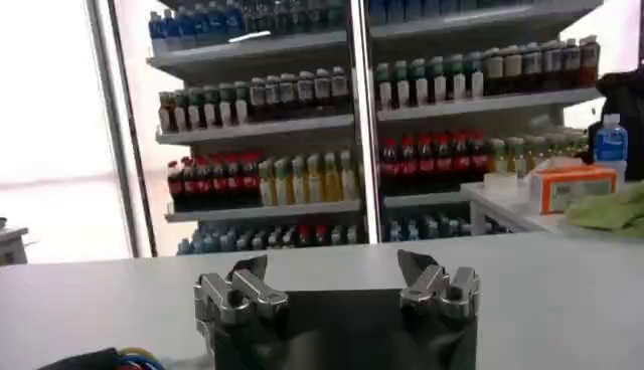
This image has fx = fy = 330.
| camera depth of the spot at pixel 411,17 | 136.2 cm |
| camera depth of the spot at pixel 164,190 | 218.5 cm |
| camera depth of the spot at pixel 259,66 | 164.3 cm |
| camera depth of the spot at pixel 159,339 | 39.8 cm |
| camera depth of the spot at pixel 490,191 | 103.6 cm |
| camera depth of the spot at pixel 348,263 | 57.5 cm |
